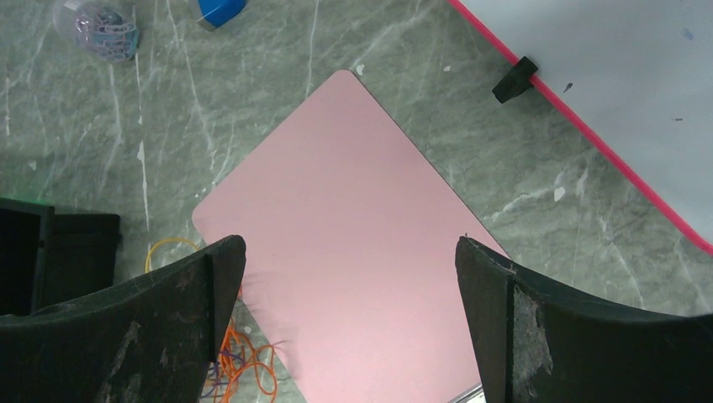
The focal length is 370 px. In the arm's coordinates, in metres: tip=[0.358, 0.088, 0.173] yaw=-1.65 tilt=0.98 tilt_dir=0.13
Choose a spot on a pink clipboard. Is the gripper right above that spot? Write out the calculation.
Pink clipboard: pixel (350, 217)
Where the gripper would land: (417, 236)
Offset right in the image ~ -0.058 m
Offset up in the image ~ 0.015 m
Image right, in the arm's axes = (cos(yaw), sin(yaw)) = (cos(-1.65), sin(-1.65)) = (-0.079, -0.997)
Image up, in the arm's axes = (-sin(yaw), cos(yaw)) = (0.997, -0.079)
Move = offset right * image right + offset up * image up = -0.058 * (-0.079, -0.997) + 0.015 * (0.997, -0.079) = (0.020, 0.057) m
Target = tip + move = (0.358, 0.088) + (0.020, 0.057) = (0.378, 0.145) m
Distance to move = sqrt(0.020**2 + 0.057**2) = 0.060 m
Lined up (within 0.02 m)? 0.060 >= 0.02, so no
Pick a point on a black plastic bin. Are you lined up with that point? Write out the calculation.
Black plastic bin: pixel (58, 247)
Where the gripper would land: (417, 236)
Offset right in the image ~ -0.326 m
Offset up in the image ~ -0.011 m
Image right, in the arm's axes = (cos(yaw), sin(yaw)) = (cos(-1.65), sin(-1.65)) = (-0.079, -0.997)
Image up, in the arm's axes = (-sin(yaw), cos(yaw)) = (0.997, -0.079)
Move = offset right * image right + offset up * image up = -0.326 * (-0.079, -0.997) + (-0.011) * (0.997, -0.079) = (0.015, 0.326) m
Target = tip + move = (0.358, 0.088) + (0.015, 0.326) = (0.373, 0.414) m
Distance to move = sqrt(0.015**2 + 0.326**2) = 0.326 m
Lined up (within 0.02 m)? 0.326 >= 0.02, so no
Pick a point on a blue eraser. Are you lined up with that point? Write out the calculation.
Blue eraser: pixel (211, 18)
Where the gripper would land: (417, 236)
Offset right in the image ~ -0.198 m
Offset up in the image ~ 0.215 m
Image right, in the arm's axes = (cos(yaw), sin(yaw)) = (cos(-1.65), sin(-1.65)) = (-0.079, -0.997)
Image up, in the arm's axes = (-sin(yaw), cos(yaw)) = (0.997, -0.079)
Move = offset right * image right + offset up * image up = -0.198 * (-0.079, -0.997) + 0.215 * (0.997, -0.079) = (0.230, 0.180) m
Target = tip + move = (0.358, 0.088) + (0.230, 0.180) = (0.588, 0.268) m
Distance to move = sqrt(0.230**2 + 0.180**2) = 0.292 m
Lined up (within 0.02 m)? 0.292 >= 0.02, so no
